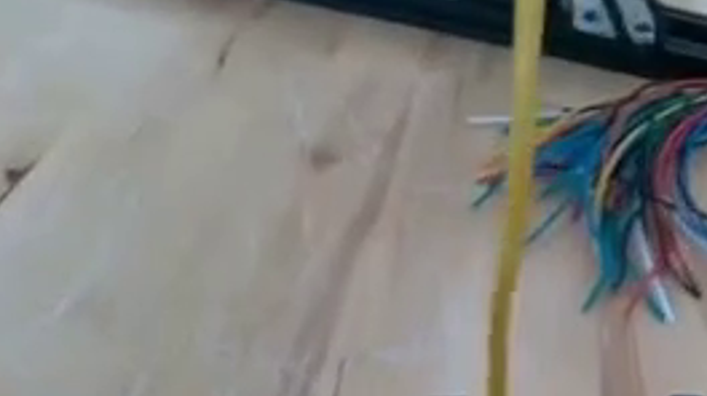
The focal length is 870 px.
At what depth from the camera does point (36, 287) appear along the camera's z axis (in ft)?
0.96

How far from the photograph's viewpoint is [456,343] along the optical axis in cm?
28.9

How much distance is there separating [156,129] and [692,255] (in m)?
0.23

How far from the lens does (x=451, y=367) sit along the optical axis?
0.915 ft

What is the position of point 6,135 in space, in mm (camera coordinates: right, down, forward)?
(-130, -22, 361)

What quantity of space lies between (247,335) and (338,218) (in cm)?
7.3

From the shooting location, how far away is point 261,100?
15.97 inches

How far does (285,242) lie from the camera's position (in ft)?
1.07

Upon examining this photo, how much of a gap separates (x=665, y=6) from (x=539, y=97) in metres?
0.14

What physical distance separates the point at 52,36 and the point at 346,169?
6.26 inches

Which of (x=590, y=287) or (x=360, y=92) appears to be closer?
(x=590, y=287)

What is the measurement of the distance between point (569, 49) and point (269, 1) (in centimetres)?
16.4

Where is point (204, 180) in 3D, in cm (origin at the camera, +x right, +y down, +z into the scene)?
(-5.6, -0.6, 35.2)

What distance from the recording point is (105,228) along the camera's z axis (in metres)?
0.32

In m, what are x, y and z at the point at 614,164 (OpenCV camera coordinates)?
(0.114, -0.015, 0.373)

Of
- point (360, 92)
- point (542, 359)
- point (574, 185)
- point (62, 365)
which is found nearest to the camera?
point (62, 365)

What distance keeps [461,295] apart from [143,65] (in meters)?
0.20

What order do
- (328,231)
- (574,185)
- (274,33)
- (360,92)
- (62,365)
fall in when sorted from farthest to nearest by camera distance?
(274,33) → (360,92) → (574,185) → (328,231) → (62,365)

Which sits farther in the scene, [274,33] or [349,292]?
[274,33]

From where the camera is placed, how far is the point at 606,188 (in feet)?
1.19

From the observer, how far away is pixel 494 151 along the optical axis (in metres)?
0.39

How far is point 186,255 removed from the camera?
313mm

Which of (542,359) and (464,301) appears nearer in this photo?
(542,359)
